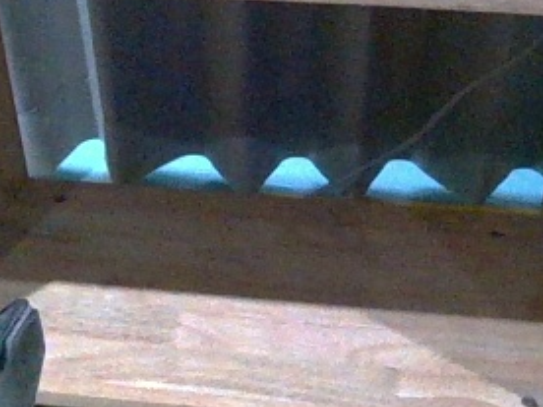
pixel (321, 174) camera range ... 89.2 centimetres.
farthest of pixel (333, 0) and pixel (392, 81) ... Pixel (392, 81).
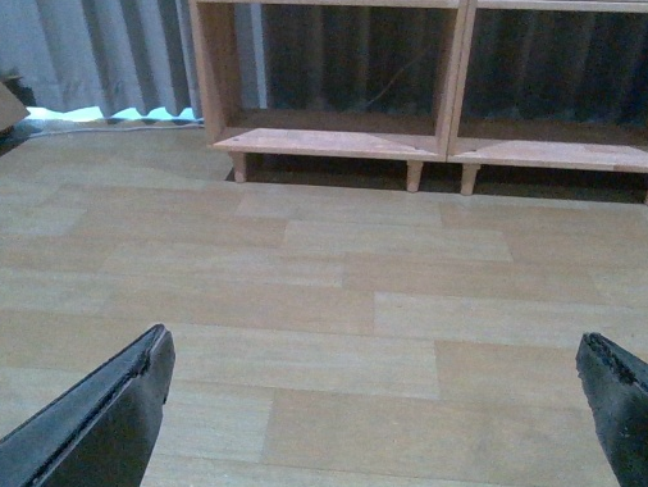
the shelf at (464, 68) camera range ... 113.9 centimetres.
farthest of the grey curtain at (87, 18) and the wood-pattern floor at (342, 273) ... The grey curtain.
